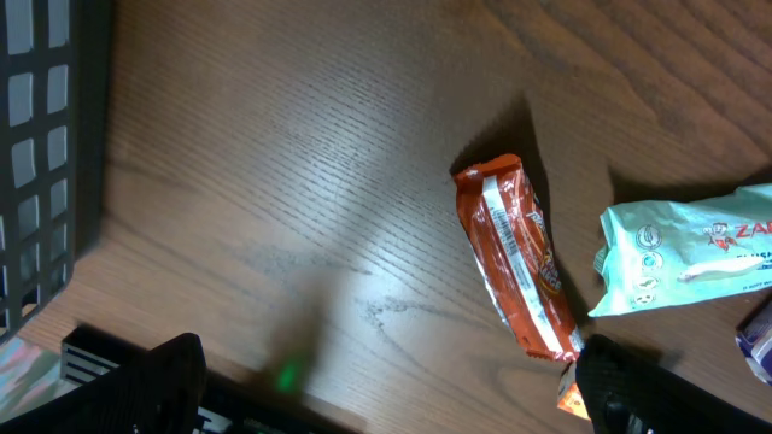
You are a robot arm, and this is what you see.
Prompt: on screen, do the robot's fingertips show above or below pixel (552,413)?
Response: above

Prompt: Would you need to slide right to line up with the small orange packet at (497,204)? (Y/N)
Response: Y

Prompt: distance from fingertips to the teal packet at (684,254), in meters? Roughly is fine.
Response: 0.20 m

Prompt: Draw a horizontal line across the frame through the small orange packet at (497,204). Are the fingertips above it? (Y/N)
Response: N

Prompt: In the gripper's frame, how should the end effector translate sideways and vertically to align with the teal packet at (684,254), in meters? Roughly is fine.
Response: right 0.16 m, down 0.04 m

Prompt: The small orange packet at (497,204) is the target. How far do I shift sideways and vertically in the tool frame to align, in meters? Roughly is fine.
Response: right 0.06 m, down 0.02 m

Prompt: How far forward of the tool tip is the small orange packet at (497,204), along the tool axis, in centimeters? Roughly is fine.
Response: 14 cm

